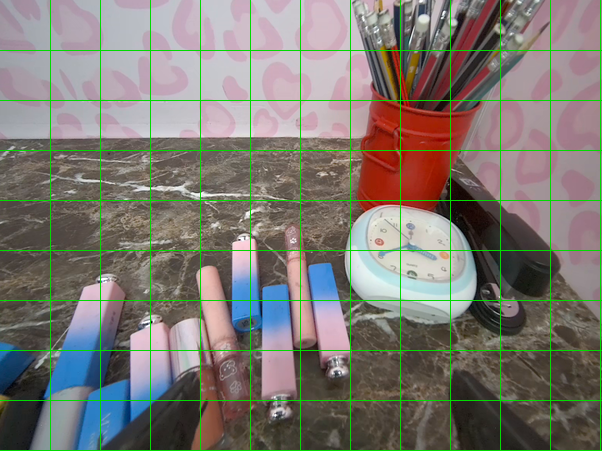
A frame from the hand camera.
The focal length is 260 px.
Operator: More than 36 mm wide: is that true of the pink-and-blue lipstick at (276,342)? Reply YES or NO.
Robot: NO
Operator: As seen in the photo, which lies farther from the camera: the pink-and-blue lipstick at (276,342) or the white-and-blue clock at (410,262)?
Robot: white-and-blue clock
